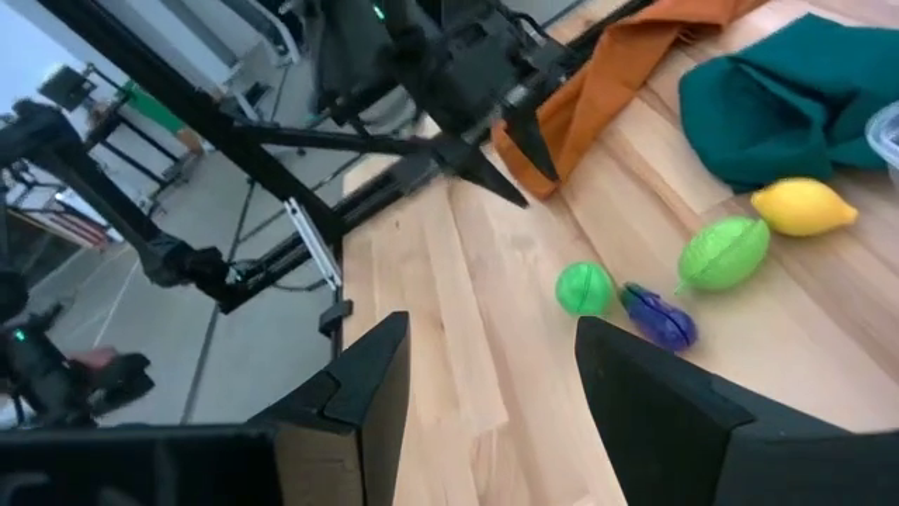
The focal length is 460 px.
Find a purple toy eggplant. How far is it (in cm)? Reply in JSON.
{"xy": [666, 323], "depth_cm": 34.6}
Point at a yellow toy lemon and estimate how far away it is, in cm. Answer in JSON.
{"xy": [804, 210], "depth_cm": 33.4}
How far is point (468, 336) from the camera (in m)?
0.49
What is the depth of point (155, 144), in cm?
493.1
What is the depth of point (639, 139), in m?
0.51
